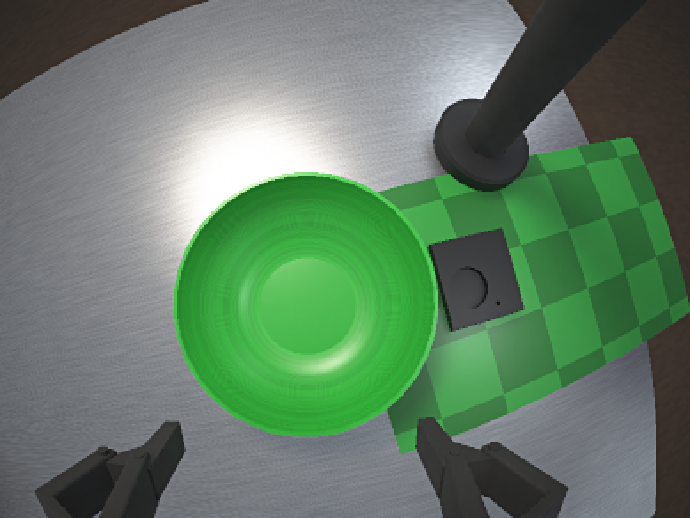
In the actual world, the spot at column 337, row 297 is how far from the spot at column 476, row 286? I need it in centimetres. 11.7
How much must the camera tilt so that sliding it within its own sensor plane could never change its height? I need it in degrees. 11
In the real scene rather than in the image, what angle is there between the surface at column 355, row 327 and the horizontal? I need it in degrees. 6
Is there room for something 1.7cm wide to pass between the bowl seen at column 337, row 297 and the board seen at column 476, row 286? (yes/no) Yes
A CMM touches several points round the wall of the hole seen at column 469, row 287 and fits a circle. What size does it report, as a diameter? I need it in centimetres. 3.4
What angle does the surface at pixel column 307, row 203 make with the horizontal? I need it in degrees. 51
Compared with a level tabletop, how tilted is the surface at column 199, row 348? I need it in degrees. 61
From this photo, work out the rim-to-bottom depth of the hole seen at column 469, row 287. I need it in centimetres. 0.7
